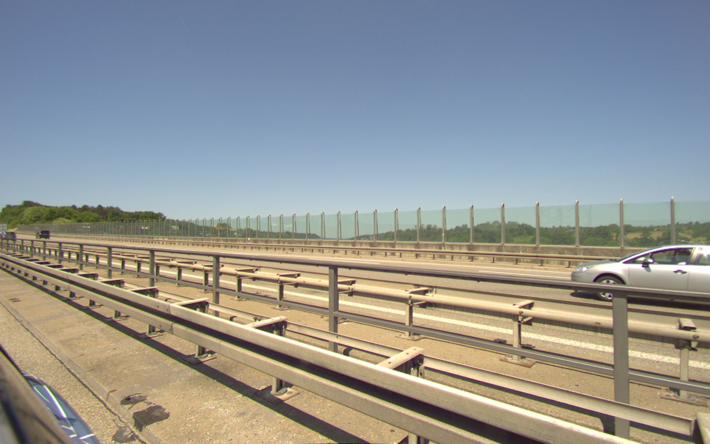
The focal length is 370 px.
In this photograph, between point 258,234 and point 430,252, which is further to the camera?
point 258,234

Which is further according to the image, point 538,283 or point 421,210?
point 421,210

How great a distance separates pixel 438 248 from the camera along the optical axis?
83.6 feet

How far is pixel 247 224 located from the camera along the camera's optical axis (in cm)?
4101

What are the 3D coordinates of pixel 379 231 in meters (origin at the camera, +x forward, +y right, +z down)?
(29.40, 2.38, 0.84)

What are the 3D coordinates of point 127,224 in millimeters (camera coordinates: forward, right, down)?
(66058, -39811, 598)

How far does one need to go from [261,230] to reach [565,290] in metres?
33.1

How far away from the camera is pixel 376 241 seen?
29202mm

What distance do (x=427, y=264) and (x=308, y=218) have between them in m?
14.8

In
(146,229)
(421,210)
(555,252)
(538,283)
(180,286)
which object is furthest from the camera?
(146,229)

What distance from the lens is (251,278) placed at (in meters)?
7.26

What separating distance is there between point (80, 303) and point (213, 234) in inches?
1636

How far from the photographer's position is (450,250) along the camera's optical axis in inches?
983

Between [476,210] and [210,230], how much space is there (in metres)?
34.0

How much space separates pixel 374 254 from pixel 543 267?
12.3 metres

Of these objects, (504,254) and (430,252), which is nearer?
(504,254)

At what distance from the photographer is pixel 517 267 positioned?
2048cm

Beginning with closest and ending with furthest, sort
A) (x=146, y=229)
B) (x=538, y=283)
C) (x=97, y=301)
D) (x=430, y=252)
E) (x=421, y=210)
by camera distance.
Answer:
(x=97, y=301) < (x=538, y=283) < (x=430, y=252) < (x=421, y=210) < (x=146, y=229)

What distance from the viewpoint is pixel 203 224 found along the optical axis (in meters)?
47.6

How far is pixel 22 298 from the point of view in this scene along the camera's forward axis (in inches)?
302

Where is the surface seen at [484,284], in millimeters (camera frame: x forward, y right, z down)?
(12042, 4420, 2021)

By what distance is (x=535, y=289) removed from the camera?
11.2 m

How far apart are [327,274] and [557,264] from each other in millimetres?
13807
